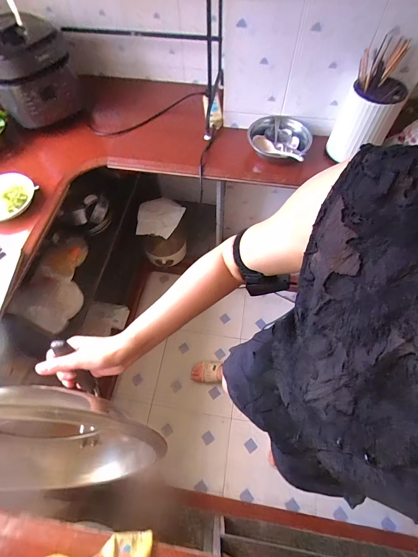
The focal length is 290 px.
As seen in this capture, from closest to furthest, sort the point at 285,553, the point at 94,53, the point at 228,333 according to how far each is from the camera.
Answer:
the point at 285,553 → the point at 94,53 → the point at 228,333

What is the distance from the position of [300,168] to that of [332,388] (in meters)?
0.972

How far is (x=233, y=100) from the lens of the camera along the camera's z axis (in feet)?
3.620

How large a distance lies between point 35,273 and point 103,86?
814 mm

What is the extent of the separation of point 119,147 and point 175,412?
1146mm

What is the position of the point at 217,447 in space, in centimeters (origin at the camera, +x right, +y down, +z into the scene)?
(3.8, 72.3, 125.6)

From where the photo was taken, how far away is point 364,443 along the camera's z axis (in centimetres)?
25.9

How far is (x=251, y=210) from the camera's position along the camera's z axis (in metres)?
1.394

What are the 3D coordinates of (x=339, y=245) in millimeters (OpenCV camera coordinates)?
(99, -25, 224)

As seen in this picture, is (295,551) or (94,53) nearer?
(295,551)

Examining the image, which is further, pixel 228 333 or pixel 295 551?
pixel 228 333

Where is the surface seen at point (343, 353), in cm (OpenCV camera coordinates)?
(11.6, 6.4, 25.3)

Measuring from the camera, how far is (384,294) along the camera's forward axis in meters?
0.208

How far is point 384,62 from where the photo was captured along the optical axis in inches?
30.77

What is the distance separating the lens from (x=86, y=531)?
0.538 meters

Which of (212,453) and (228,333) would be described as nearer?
(212,453)

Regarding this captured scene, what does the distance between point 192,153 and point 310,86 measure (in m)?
0.520

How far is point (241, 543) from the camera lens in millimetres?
840

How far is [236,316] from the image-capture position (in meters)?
1.505

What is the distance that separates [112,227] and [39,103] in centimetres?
67.0

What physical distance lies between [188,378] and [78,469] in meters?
0.994

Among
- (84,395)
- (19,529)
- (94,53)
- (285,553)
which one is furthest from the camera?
(94,53)

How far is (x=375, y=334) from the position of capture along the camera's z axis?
224mm
